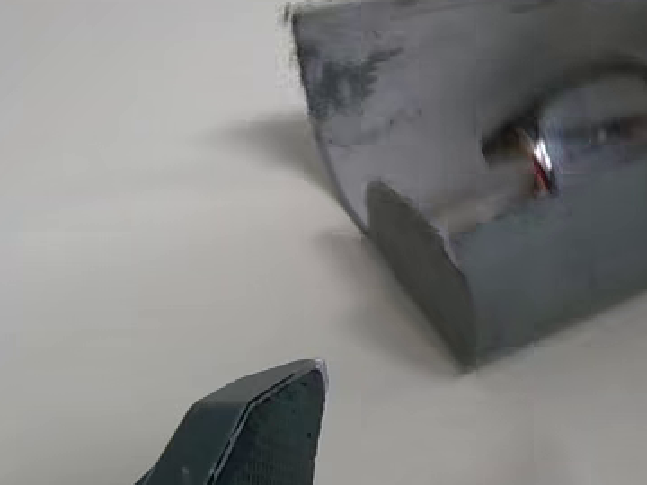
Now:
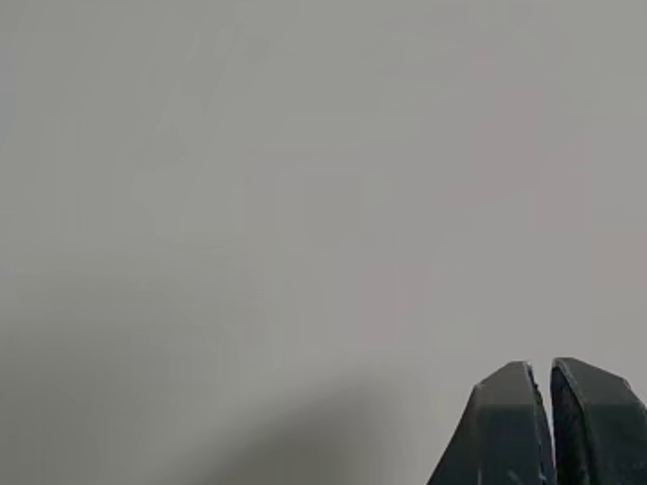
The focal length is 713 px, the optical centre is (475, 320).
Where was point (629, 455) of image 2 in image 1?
on the gripper
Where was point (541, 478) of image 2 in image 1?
on the gripper
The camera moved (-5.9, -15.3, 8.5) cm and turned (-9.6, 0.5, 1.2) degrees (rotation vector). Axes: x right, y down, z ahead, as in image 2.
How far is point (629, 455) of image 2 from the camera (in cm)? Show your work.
In image 1: it moves with the camera, so can't triangulate
Estimated depth ≈ 7.1 cm
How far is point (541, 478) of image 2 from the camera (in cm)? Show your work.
In image 1: it moves with the camera, so can't triangulate
Estimated depth ≈ 7.0 cm
